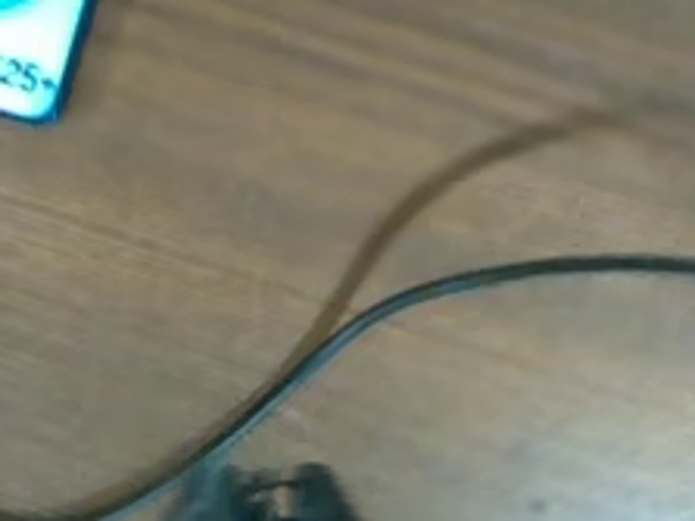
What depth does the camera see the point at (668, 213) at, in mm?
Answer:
311
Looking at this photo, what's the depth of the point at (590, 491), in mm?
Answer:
315
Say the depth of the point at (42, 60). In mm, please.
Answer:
298
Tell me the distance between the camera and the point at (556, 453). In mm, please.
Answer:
314
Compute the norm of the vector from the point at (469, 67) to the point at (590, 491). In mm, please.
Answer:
131
